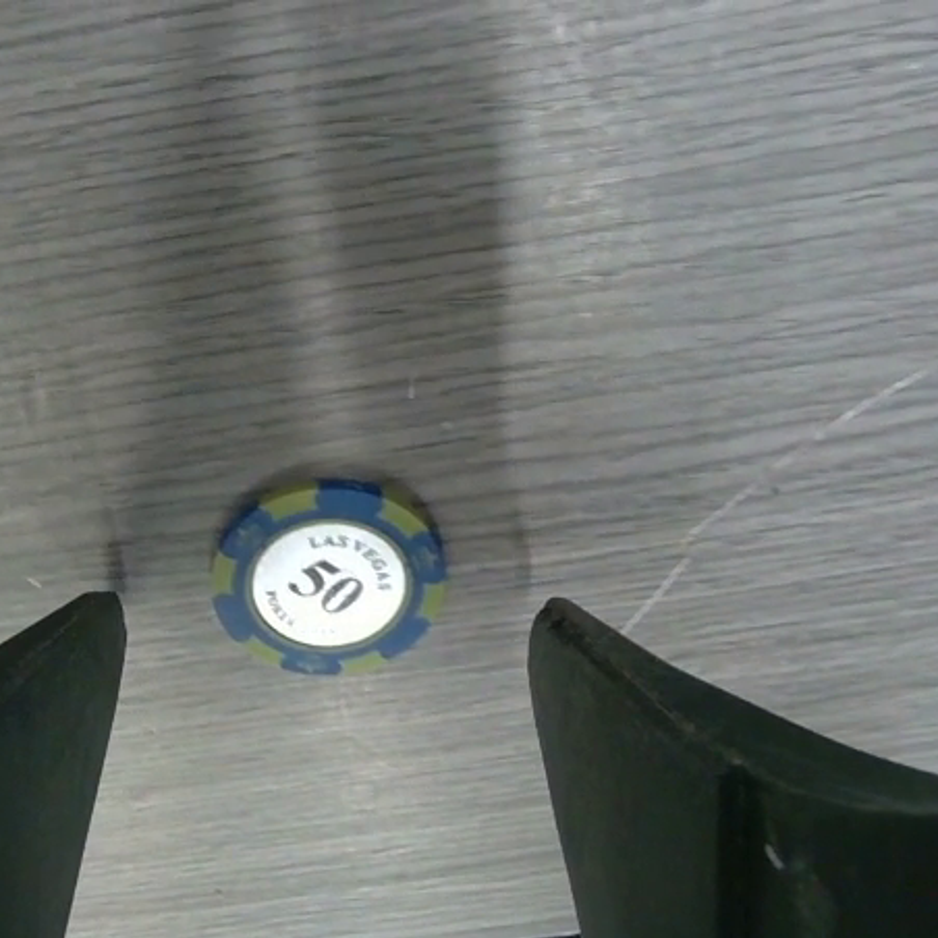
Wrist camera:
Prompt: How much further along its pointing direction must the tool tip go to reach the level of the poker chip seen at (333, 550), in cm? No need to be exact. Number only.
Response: 1

